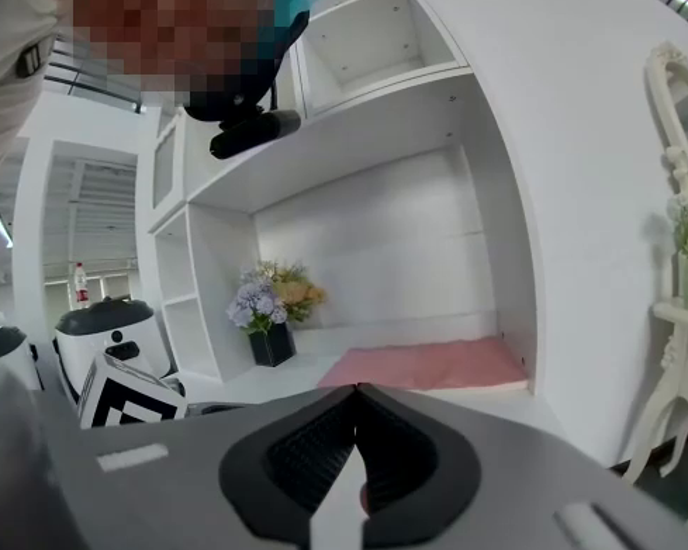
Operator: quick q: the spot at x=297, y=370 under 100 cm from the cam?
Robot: Yes
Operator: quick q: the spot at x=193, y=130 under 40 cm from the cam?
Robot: No
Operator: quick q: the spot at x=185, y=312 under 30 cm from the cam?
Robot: No
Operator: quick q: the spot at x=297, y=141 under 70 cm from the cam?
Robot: Yes
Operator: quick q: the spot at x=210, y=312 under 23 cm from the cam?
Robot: No
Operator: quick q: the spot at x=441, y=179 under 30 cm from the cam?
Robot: No
